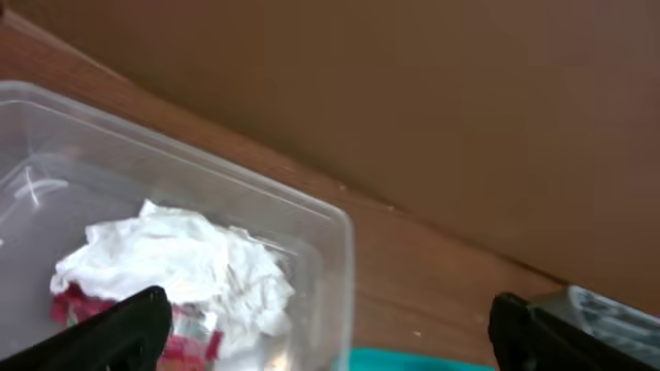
- lateral correction for the napkins near (186, 262): left
- the tub near (340, 269) distance (gripper tips): 23.4 centimeters
- TCP to the napkins near (186, 262) along tool axis: 17.5 centimeters
